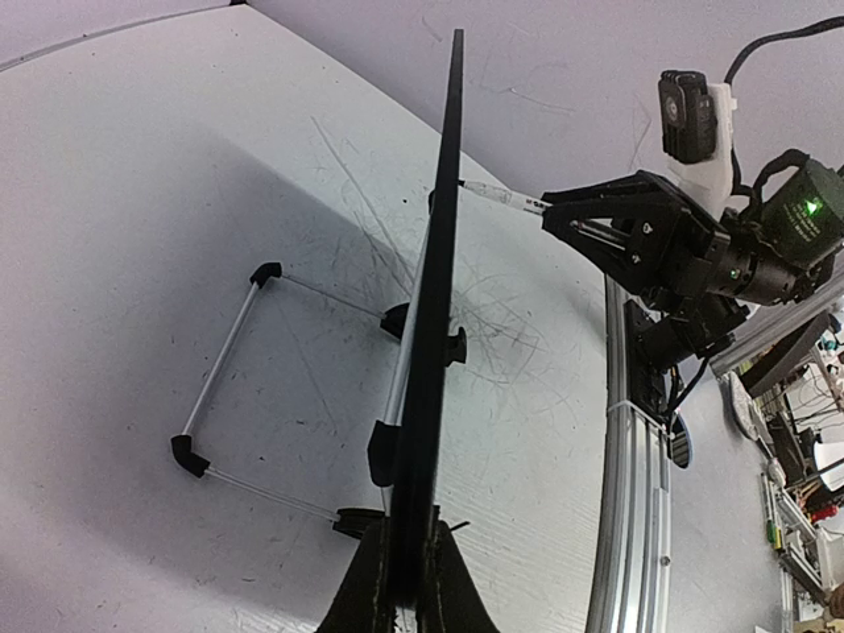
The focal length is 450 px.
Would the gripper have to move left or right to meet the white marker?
right
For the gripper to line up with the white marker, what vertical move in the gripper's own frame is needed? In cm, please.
up by 3.3
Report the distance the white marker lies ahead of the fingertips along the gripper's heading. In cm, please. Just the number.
20.4
